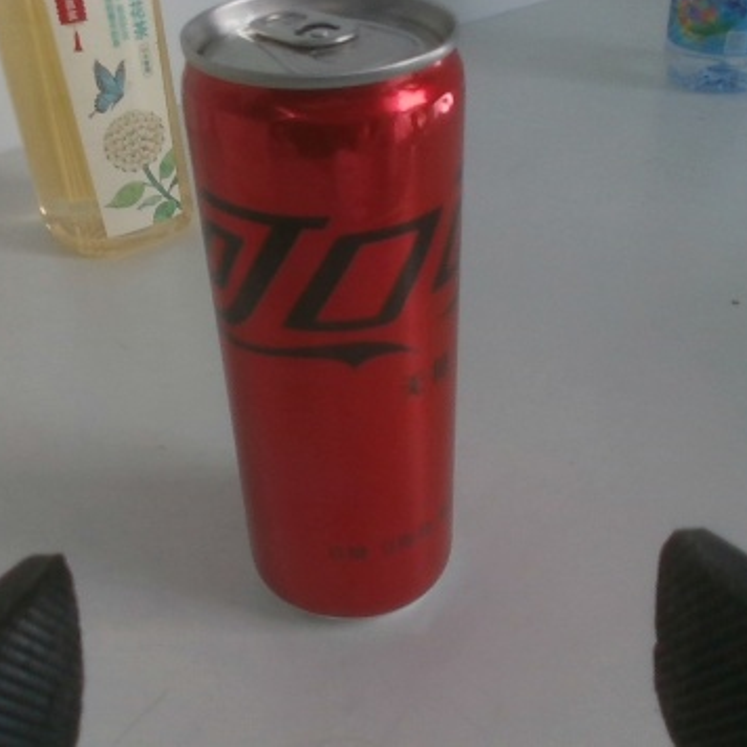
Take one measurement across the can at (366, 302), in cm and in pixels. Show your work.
True span ≈ 5.2 cm
Endpoints: (216, 308), (455, 299)
Span in the image = √((455 - 216)² + (308 - 299)²) = 239 px
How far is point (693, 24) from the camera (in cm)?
52.3
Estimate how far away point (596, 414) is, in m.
0.313
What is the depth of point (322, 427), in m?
0.209
